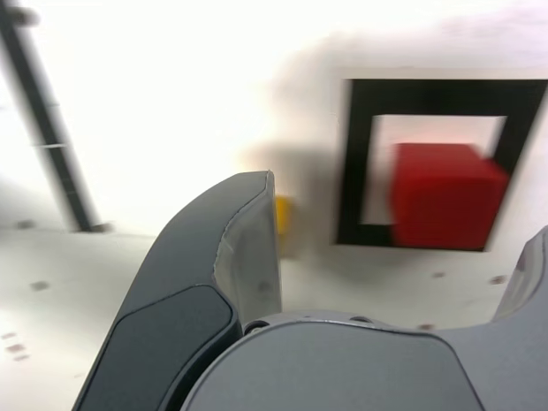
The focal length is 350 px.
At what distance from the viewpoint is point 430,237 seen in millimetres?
166

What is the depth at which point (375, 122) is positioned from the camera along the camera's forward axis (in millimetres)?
184

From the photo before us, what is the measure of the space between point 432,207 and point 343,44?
0.088m

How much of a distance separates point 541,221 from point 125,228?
267mm

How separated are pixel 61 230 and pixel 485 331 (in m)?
0.274

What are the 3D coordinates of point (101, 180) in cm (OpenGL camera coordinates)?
(-11.3, 1.6, -22.4)

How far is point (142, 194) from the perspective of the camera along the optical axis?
0.226 metres

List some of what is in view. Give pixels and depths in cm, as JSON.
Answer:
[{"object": "red cube", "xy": [445, 207], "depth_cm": 15.7}, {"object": "narrow black strip", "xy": [42, 117], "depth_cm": 20.5}]

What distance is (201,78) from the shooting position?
7.14 inches

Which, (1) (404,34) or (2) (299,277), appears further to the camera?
(2) (299,277)

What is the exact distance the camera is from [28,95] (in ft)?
0.650

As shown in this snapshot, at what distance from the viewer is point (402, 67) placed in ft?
0.551

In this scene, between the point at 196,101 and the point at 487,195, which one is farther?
the point at 196,101

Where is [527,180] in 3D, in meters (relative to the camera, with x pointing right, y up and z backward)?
(0.140, 0.014, -0.191)

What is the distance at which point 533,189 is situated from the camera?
0.193 meters

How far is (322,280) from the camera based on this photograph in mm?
248

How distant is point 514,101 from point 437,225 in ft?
0.245

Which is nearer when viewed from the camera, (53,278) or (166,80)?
(166,80)
